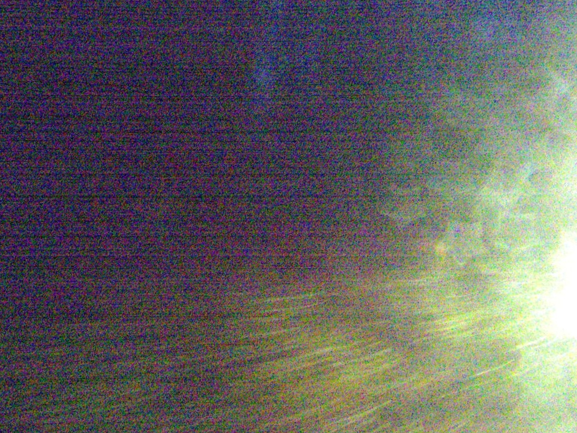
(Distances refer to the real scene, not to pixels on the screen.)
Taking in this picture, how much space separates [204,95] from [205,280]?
5.30 meters

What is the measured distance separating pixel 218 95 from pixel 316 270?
519 centimetres

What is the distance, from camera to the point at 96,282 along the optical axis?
12.2 ft

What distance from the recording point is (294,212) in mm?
6721

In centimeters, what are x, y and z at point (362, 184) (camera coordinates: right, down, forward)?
(128, -55, 1040)

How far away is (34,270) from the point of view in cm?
357

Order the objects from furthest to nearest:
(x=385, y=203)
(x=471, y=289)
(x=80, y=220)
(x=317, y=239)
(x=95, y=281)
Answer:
(x=385, y=203)
(x=471, y=289)
(x=317, y=239)
(x=80, y=220)
(x=95, y=281)

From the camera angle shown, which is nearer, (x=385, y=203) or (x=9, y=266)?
(x=9, y=266)

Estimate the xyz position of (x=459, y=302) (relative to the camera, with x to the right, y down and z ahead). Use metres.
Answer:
(1.75, 0.86, 6.27)

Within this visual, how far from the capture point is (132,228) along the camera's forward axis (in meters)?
4.67

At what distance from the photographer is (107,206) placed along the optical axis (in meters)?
4.91

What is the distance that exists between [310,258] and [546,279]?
4.21 m

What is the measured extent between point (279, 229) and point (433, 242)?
97.7 inches

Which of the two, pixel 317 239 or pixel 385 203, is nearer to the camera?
pixel 317 239

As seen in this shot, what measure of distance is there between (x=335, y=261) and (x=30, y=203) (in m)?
2.95

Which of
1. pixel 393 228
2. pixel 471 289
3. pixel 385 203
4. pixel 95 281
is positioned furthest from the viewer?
pixel 385 203

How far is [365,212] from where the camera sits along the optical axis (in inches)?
298

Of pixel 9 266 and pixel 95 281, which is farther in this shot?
pixel 95 281

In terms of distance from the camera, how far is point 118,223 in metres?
4.65

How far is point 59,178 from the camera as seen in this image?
5607 mm

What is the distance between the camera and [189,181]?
7.05m

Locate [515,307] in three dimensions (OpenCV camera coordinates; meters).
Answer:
(2.53, 0.99, 6.89)

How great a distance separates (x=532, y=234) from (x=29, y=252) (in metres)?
8.81
